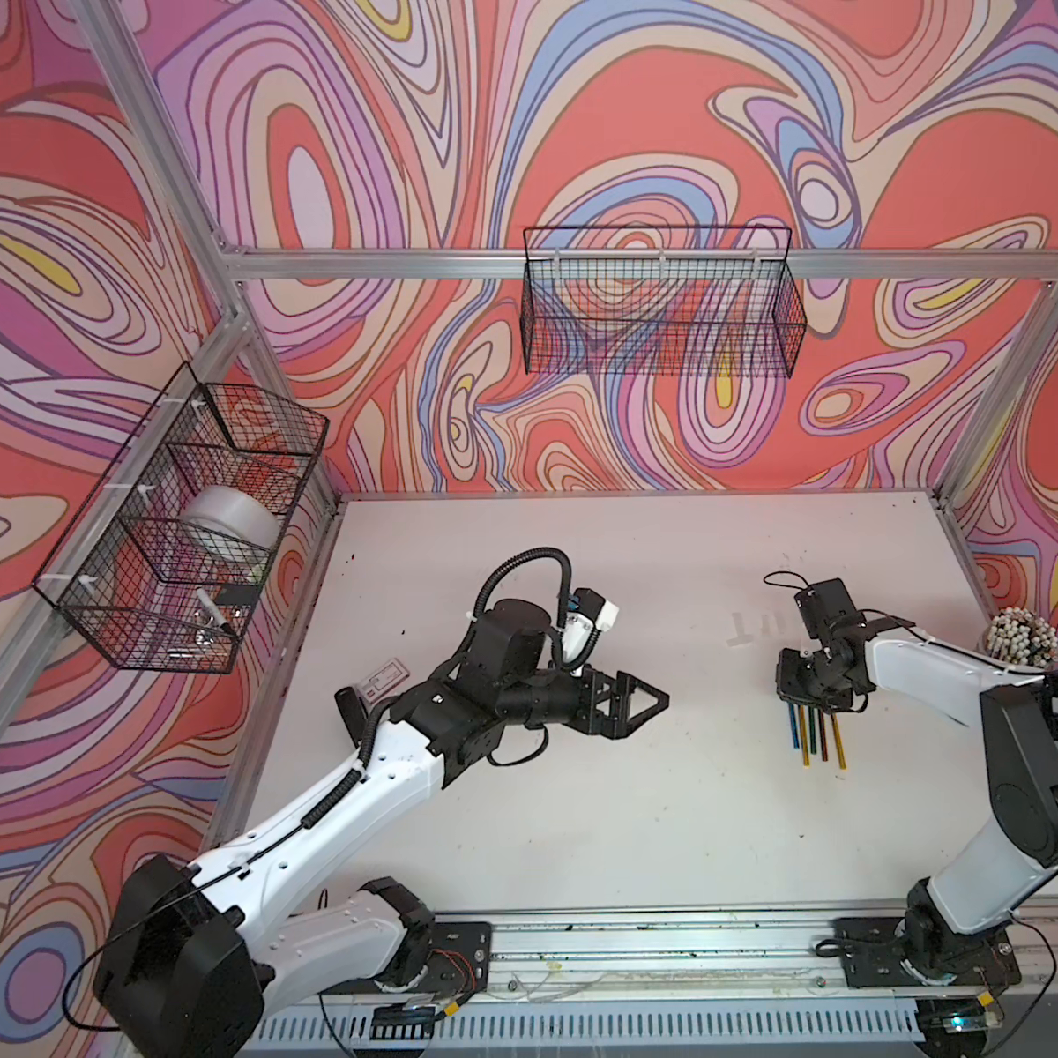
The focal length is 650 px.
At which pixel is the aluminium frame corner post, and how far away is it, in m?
(328, 489), 1.223 m
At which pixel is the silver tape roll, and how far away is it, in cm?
(240, 527), 73.9 cm
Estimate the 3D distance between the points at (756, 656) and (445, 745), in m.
0.60
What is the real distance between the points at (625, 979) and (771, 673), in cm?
45.6
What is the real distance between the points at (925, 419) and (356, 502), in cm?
106.3
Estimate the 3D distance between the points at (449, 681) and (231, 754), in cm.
55.4
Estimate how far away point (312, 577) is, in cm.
115.9
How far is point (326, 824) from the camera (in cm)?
46.6
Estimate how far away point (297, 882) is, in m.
0.44
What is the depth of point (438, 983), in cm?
73.0
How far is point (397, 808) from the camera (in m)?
0.51
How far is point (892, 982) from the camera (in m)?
0.73
